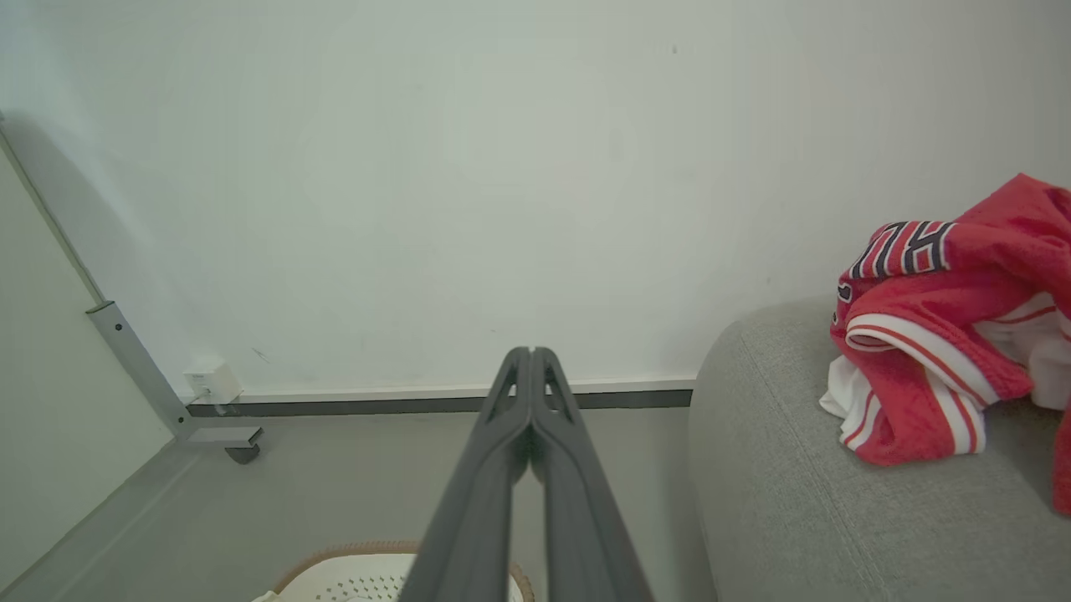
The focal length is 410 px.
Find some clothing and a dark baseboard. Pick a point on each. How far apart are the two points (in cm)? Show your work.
Clothing: at (950, 331), depth ≈ 22.0 cm
Dark baseboard: at (633, 400), depth ≈ 80.9 cm
Difference across the image ≈ 13.9 cm
Depth difference = 80.9 − 22.0 = 58.9 cm
Total distance = √(difference across the image² + depth difference²) = √(13.9² + 58.9²) = 60.5 cm
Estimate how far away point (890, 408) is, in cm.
23.6
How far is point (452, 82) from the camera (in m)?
0.58
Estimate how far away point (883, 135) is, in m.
0.53
